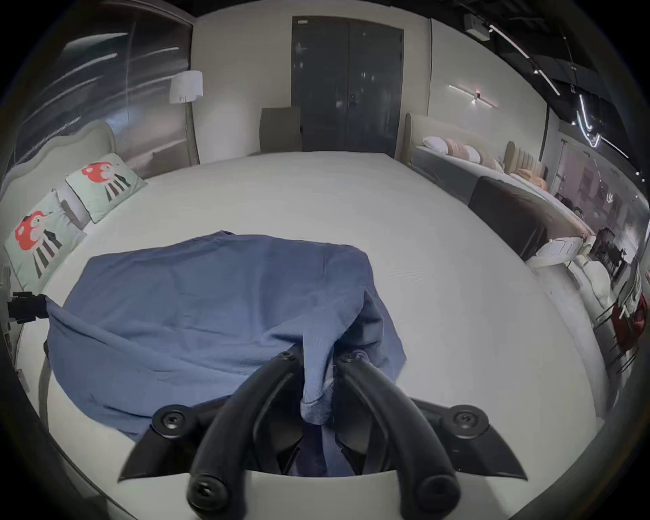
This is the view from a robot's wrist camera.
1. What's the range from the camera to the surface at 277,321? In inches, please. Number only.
6.8
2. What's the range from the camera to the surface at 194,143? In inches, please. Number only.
73.1
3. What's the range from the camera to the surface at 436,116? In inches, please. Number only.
76.8
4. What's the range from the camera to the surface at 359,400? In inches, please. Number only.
2.6
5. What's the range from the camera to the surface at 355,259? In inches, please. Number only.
9.5
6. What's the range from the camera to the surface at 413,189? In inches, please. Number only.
20.5
